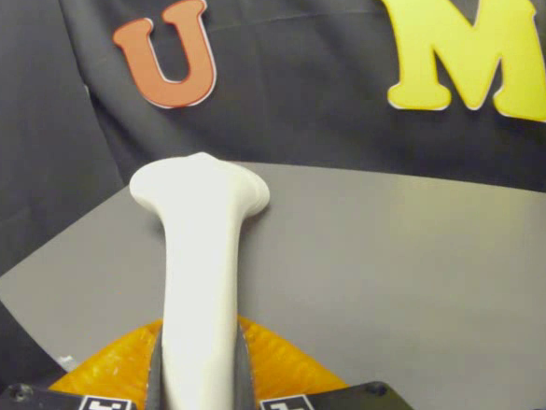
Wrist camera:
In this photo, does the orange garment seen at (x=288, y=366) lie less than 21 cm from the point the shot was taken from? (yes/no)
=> Yes.
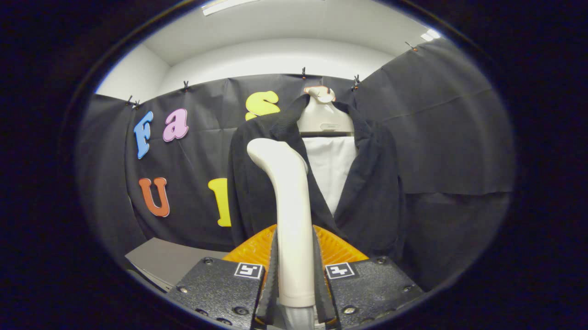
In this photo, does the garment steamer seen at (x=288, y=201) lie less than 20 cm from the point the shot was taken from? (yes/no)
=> Yes.
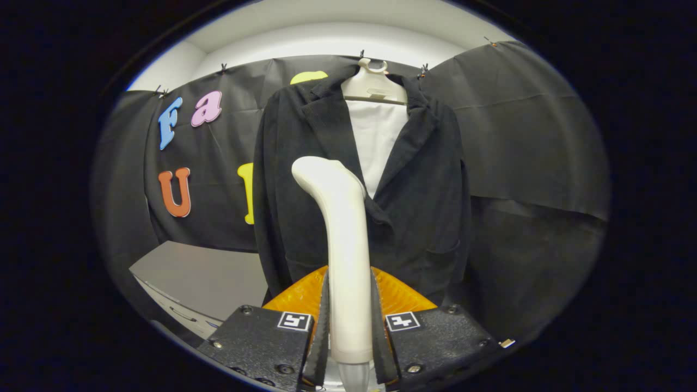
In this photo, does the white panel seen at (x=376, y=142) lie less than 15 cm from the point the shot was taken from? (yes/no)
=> No.
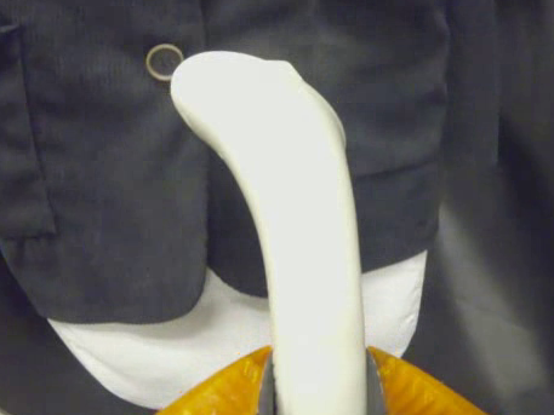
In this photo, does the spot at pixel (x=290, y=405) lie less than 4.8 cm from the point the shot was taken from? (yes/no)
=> No.
